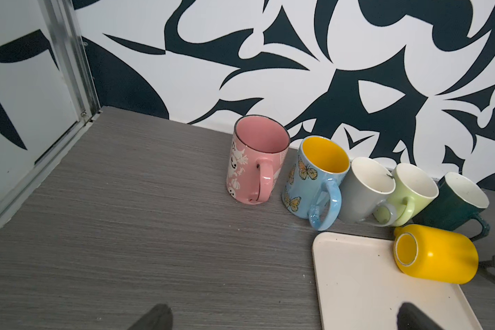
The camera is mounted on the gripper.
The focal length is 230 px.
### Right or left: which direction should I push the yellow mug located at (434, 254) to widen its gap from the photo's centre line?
right

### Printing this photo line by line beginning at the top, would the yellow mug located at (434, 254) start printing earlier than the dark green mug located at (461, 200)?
no

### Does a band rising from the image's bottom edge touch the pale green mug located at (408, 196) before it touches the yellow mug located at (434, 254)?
no

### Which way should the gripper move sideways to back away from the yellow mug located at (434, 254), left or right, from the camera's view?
left

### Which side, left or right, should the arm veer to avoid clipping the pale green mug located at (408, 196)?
left

